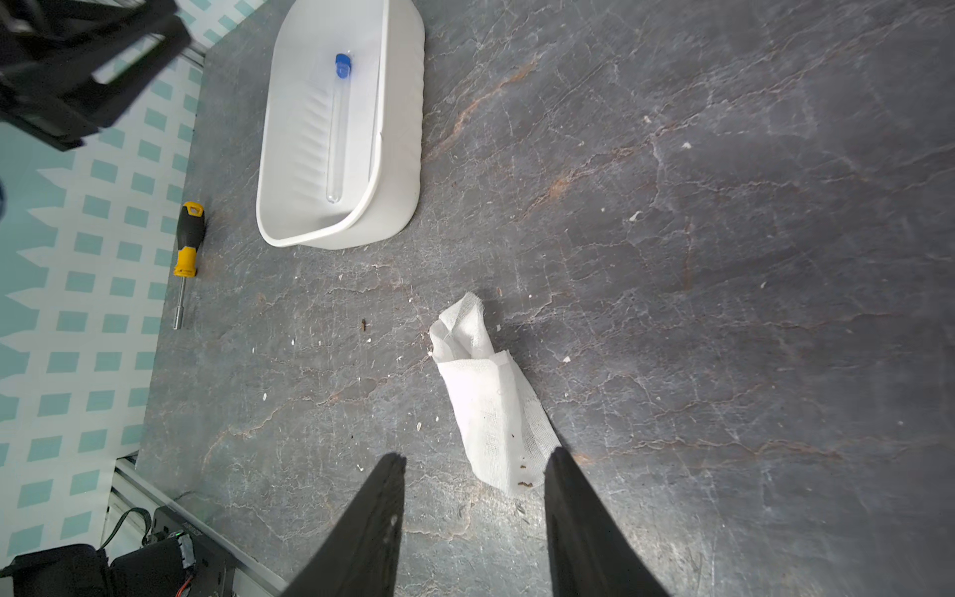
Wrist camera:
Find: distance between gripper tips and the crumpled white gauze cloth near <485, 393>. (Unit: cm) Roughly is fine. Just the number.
11

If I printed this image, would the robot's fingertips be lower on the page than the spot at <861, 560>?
no

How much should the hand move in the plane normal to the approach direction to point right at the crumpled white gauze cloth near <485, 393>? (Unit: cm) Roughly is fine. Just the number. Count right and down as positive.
(1, 6)

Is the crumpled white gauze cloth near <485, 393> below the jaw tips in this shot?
no

